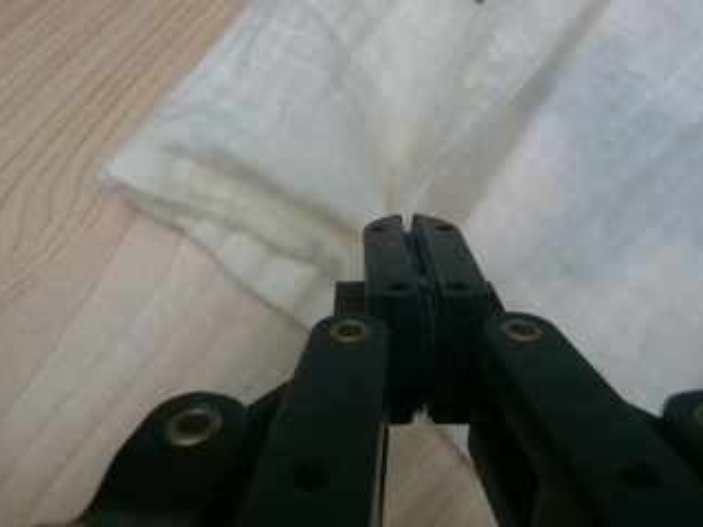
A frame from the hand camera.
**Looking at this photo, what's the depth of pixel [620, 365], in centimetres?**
roughly 12.2 cm

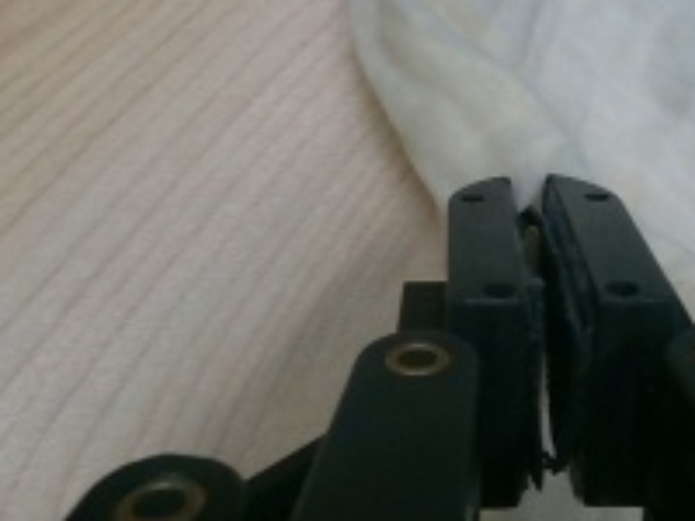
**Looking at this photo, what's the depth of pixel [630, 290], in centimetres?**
roughly 7.8 cm

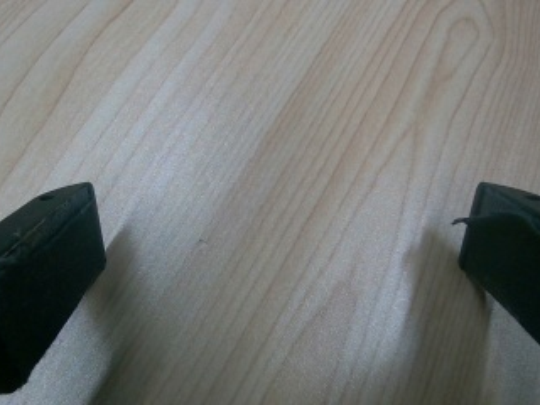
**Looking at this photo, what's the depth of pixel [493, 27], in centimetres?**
roughly 13.1 cm

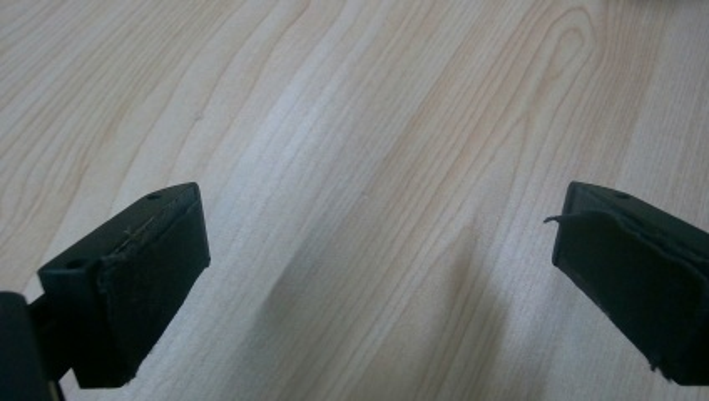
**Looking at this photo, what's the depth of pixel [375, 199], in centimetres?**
roughly 13.1 cm

